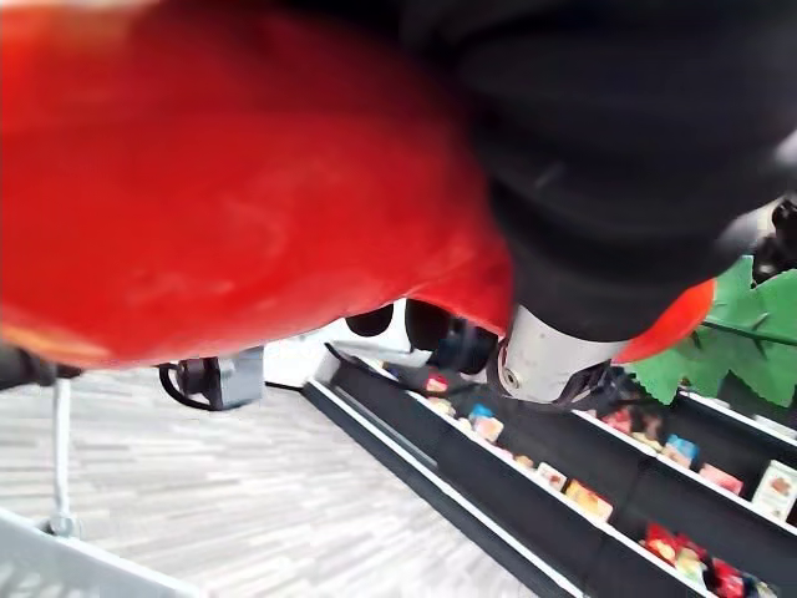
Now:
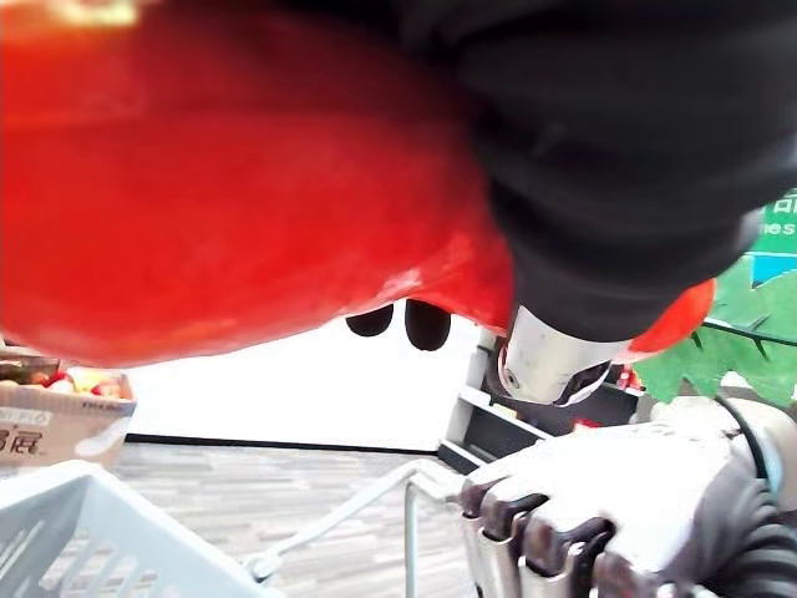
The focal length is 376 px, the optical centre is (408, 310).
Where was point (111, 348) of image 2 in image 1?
on the gripper
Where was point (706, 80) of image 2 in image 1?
on the gripper
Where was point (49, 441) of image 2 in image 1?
out of view
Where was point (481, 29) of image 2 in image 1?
on the gripper
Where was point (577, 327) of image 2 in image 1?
on the gripper
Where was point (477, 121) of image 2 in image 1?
on the gripper
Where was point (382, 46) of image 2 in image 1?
on the gripper
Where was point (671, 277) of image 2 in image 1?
on the gripper
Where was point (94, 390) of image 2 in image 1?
out of view
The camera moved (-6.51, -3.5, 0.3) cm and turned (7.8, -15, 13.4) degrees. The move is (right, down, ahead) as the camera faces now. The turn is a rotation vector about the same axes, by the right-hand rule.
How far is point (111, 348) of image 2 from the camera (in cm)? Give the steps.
In image 1: it moves with the camera, so can't triangulate
Depth by eye ≈ 5.6 cm
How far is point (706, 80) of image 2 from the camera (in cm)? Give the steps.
In image 1: it moves with the camera, so can't triangulate
Depth by eye ≈ 4.4 cm
